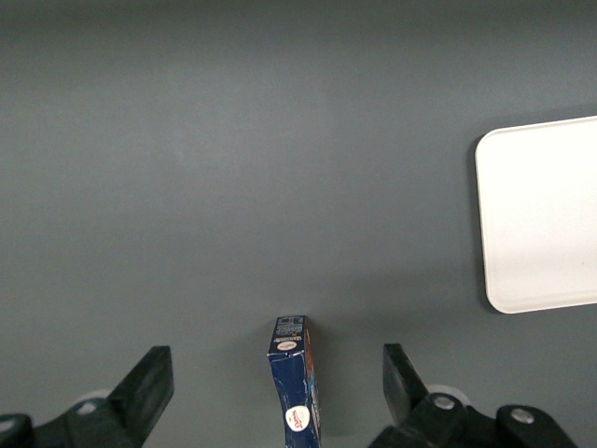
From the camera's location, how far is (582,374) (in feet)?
1.636

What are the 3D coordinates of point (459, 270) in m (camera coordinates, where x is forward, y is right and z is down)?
(0.478, 0.210, 0.055)

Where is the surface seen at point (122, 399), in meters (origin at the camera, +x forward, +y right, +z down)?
(0.114, -0.056, 0.054)

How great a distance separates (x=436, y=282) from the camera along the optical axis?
0.479 metres

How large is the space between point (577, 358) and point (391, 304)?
272 mm

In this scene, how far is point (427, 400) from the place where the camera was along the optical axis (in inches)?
4.08

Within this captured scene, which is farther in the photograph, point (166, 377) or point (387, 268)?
point (387, 268)

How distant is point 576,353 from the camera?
49.5 cm

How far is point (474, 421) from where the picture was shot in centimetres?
10.0

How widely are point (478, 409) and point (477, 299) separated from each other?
16.1 cm

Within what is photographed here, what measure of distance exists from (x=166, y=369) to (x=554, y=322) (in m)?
0.531

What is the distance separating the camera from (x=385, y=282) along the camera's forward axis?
47.7 cm

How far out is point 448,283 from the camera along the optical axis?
48.0 cm

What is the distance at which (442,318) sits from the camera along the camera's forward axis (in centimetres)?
48.7

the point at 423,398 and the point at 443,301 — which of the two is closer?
the point at 423,398

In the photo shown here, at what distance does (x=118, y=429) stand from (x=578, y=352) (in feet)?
1.971

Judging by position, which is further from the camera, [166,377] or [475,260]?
[475,260]

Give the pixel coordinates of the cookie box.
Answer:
(298, 392)
